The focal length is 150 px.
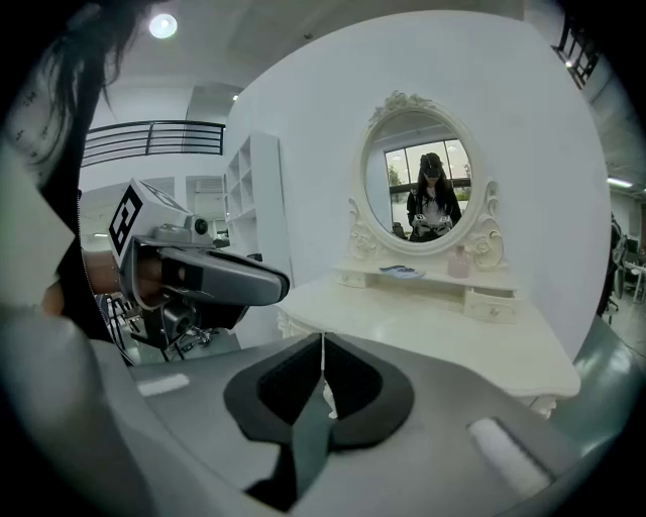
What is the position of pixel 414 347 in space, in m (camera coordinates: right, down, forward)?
(0.207, 0.203, 0.290)

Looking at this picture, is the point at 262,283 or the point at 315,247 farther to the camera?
the point at 315,247

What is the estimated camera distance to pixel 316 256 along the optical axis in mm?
1013

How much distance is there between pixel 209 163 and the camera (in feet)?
6.931

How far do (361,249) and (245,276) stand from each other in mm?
658

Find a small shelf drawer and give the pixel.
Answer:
(493, 305)

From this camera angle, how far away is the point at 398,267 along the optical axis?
1.885 ft

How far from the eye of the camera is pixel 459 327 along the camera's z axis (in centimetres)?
30.6

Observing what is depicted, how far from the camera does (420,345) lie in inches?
11.46

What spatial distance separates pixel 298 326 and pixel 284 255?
0.796 m

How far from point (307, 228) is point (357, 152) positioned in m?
0.569

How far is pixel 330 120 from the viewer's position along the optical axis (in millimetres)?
694

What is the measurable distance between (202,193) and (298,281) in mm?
2888

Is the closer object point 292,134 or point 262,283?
point 262,283

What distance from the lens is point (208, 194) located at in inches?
97.39

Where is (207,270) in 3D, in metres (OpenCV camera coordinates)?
(-0.084, 0.008, 0.094)

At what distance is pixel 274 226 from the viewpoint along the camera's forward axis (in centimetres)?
112.2

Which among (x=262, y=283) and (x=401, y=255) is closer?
(x=262, y=283)
